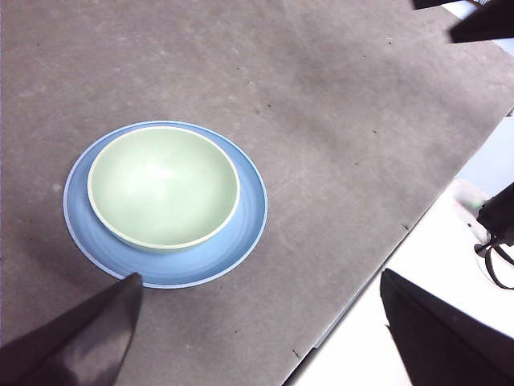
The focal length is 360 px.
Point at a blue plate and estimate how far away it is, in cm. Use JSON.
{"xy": [250, 211], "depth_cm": 40.4}
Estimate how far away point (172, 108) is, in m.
0.472
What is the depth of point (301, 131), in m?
0.509
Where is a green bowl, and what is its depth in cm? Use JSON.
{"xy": [160, 184], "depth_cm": 40.1}
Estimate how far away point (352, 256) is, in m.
0.420
